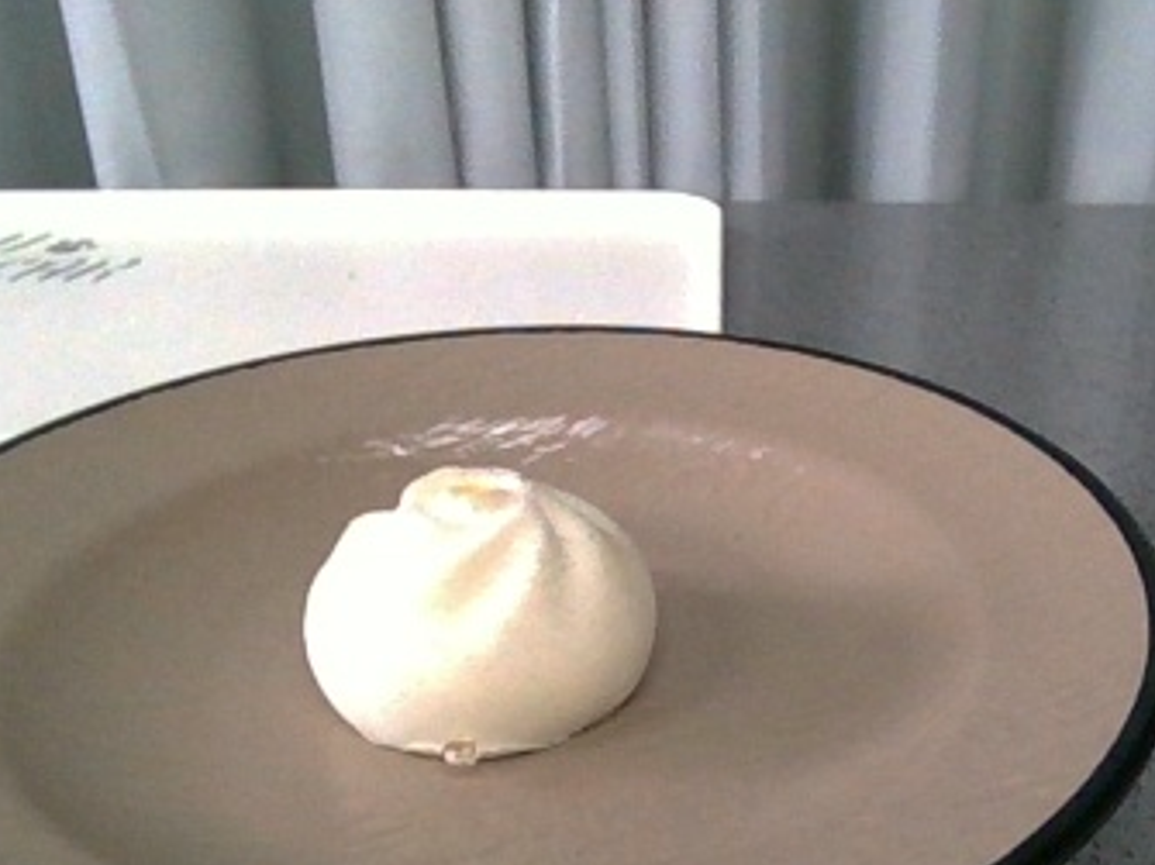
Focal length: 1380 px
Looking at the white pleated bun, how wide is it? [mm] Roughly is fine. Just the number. 59
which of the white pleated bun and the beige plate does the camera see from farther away beige plate
